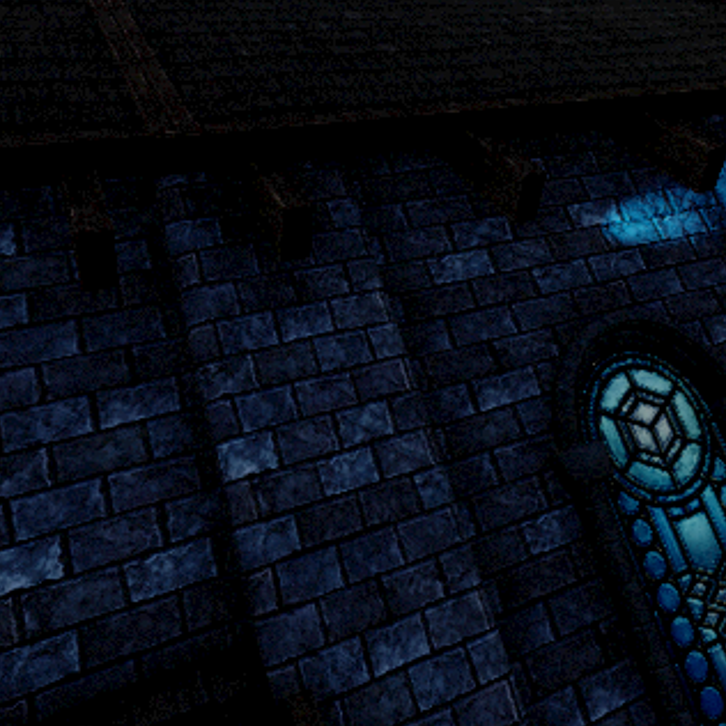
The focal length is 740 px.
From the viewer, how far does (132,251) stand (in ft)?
12.3

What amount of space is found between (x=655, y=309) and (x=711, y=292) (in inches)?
19.6

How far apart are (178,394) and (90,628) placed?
1.02 m

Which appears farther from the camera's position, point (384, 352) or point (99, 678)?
point (384, 352)

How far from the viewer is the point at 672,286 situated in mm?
4726

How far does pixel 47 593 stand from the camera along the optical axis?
10.6 feet

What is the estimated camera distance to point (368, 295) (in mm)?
3820

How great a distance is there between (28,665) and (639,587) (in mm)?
2888

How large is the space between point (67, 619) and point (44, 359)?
1107 millimetres

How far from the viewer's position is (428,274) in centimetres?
421

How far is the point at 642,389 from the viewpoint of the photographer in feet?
14.6

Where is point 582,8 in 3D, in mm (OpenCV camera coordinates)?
(1973, -3180, 6118)

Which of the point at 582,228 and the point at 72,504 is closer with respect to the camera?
the point at 72,504

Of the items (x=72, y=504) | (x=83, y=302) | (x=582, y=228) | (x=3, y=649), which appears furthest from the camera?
(x=582, y=228)

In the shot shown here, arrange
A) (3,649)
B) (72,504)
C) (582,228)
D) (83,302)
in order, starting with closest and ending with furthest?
(3,649), (72,504), (83,302), (582,228)

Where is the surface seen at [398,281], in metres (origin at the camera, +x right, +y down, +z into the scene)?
(0.21, -0.48, 4.14)

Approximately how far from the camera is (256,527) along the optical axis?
3.34 m

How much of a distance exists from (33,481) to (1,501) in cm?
14

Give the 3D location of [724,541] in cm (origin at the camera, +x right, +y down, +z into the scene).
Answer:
(204, 97, 431)

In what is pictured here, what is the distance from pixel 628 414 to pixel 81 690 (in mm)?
3071

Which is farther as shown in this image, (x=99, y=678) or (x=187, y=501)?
(x=187, y=501)

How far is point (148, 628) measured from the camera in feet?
10.9

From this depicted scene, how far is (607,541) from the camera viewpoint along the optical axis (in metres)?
3.94
